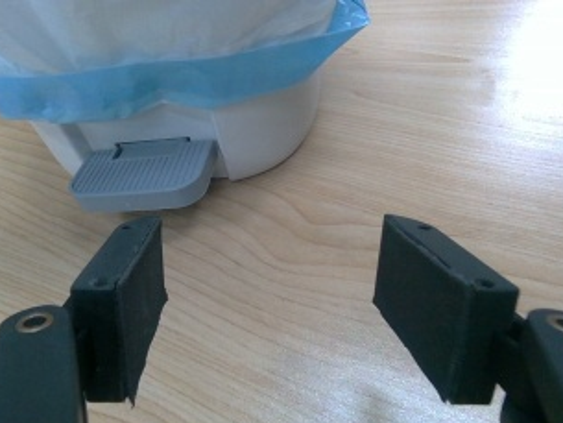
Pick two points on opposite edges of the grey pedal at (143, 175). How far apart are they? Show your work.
Physical span ≈ 6.9 cm
Opposite edges: (72, 181), (214, 170)
Apparent span = √((214 − 72)² + (181 − 170)²) = 142 px
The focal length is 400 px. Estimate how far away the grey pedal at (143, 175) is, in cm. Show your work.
Depth = focal length × physical span / apparent span = 400 × 6.9 / 142 = 19.4 cm
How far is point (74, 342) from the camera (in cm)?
6.3
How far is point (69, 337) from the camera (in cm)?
6.3
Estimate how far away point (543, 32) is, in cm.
25.3
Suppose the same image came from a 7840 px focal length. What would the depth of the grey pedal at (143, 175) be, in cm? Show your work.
Depth = focal length × physical span / apparent span = 7840 × 6.9 / 142 = 381.0 cm
